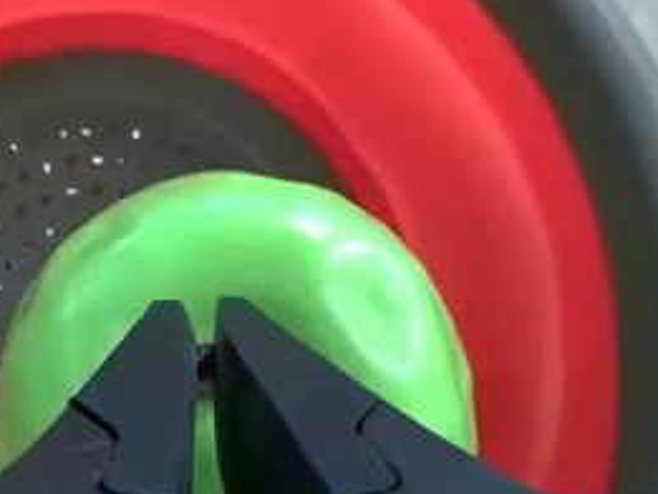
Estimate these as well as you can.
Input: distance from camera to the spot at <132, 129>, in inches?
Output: 8.0 inches
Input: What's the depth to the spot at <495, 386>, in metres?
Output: 0.162 metres
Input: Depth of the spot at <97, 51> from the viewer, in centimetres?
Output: 19.6 centimetres
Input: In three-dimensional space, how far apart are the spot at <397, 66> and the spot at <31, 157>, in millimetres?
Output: 91 millimetres
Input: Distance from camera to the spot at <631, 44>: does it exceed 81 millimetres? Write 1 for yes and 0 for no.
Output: 1
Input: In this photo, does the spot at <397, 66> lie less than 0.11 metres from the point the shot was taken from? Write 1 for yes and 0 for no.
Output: 0
